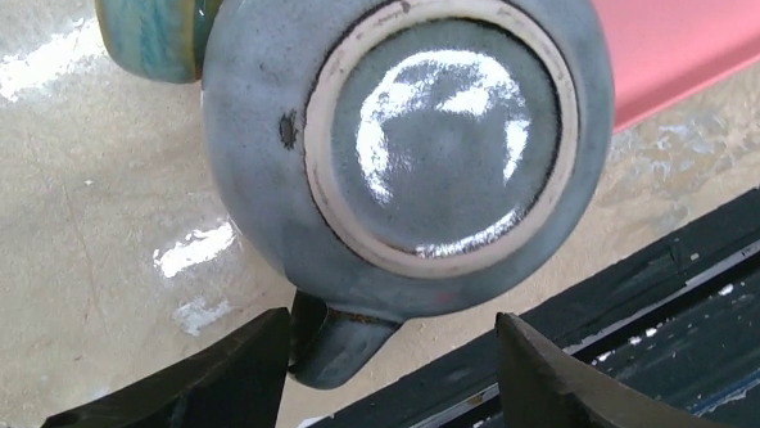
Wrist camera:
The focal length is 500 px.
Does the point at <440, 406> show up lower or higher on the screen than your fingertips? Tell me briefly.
In the picture, the point at <440, 406> appears lower than the fingertips.
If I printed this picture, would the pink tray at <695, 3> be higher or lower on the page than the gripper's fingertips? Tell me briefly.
The pink tray at <695, 3> is higher in the picture.
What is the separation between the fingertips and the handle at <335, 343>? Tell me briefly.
Distance from the fingertips to the handle at <335, 343>: 3.0 centimeters.
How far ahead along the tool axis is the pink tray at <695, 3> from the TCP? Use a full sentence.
For the fingertips to be even with the pink tray at <695, 3>, the arm must advance 10.4 centimeters.
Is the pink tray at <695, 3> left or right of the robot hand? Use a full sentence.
To bring the tool in line with the pink tray at <695, 3>, nudge it right.
